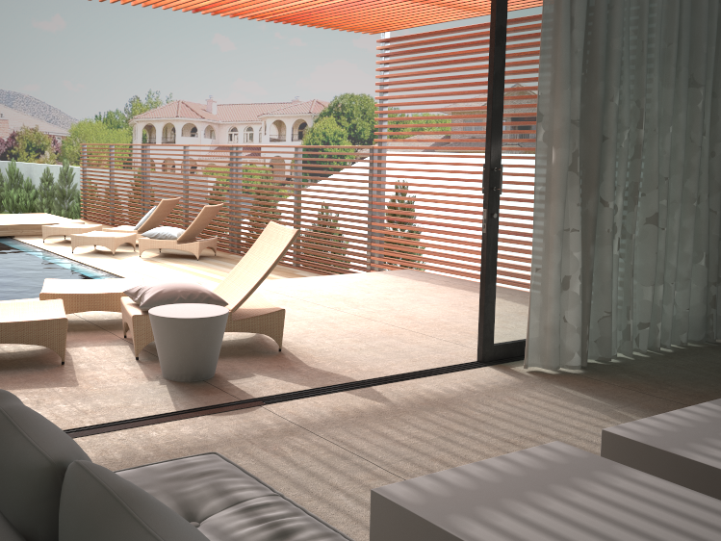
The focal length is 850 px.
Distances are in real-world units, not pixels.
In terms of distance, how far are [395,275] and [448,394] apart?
4742 mm

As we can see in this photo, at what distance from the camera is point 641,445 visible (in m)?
3.32

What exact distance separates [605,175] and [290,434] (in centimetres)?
271

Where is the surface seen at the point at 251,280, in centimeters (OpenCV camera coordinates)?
(-74, 7, 578)

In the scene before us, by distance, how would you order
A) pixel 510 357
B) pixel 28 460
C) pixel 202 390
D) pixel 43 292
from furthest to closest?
1. pixel 43 292
2. pixel 510 357
3. pixel 202 390
4. pixel 28 460

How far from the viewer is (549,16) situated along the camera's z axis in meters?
5.09

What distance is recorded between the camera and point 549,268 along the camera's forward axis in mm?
5262

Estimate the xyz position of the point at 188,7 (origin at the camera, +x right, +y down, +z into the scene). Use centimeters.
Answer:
(-177, -271, 860)

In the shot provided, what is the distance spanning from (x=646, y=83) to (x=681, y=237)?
1.17m

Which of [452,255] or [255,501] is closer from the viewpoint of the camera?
[255,501]

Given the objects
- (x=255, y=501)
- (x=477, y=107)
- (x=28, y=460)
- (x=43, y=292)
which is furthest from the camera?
(x=477, y=107)

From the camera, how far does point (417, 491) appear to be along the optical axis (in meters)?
2.77

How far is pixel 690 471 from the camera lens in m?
3.16

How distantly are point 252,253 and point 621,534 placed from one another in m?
4.08

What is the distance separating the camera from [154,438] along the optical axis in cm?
391

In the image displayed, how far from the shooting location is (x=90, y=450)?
3721 mm

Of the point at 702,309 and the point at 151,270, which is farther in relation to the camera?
the point at 151,270

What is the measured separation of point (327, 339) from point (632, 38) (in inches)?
114

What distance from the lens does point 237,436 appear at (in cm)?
398

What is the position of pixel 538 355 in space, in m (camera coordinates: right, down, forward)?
(1.11, 0.53, 5.38)

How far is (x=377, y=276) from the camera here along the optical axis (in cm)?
938

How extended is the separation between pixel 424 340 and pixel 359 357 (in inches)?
29.5

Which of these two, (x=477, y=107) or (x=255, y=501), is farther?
(x=477, y=107)
